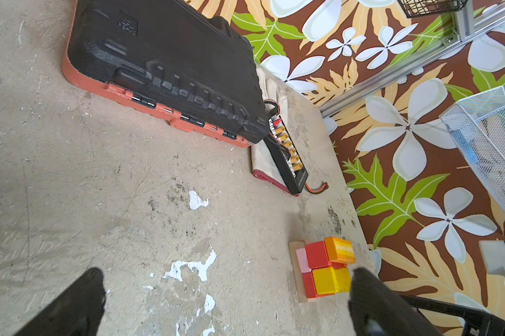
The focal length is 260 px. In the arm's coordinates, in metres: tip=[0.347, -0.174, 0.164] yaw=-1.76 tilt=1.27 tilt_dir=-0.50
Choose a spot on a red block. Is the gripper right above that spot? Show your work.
Red block: at (317, 258)
Going straight down, the gripper lands at: (67, 324)
Gap right in the picture: about 0.281 m
Gap up in the picture: about 0.082 m
Picture right, in the arm's axes = (cos(yaw), sin(yaw)) = (cos(-1.76), sin(-1.76)) = (-0.188, -0.982)
Picture up, in the arm's axes = (-sin(yaw), cos(yaw)) = (0.982, -0.188)
Move = gap right * picture right + gap up * picture up = 0.281 * (-0.188, -0.982) + 0.082 * (0.982, -0.188) = (0.028, -0.291) m
Goal = tip + move = (0.347, -0.174) + (0.028, -0.291) = (0.375, -0.465) m
Length of the move = sqrt(0.028^2 + (-0.291)^2) = 0.292 m
Lined up (within 0.02 m)? 0.292 >= 0.02, so no
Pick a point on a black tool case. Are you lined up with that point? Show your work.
Black tool case: at (145, 44)
Going straight down, the gripper lands at: (67, 324)
Gap right in the picture: about -0.025 m (measured in the arm's xy plane; from this camera angle, the point appears right of the landing spot)
Gap up in the picture: about 0.211 m
Picture right, in the arm's axes = (cos(yaw), sin(yaw)) = (cos(-1.76), sin(-1.76)) = (-0.188, -0.982)
Picture up, in the arm's axes = (-sin(yaw), cos(yaw)) = (0.982, -0.188)
Move = gap right * picture right + gap up * picture up = -0.025 * (-0.188, -0.982) + 0.211 * (0.982, -0.188) = (0.212, -0.015) m
Goal = tip + move = (0.347, -0.174) + (0.212, -0.015) = (0.559, -0.189) m
Length of the move = sqrt(0.212^2 + (-0.015)^2) = 0.213 m
Lined up (within 0.02 m)? 0.213 >= 0.02, so no
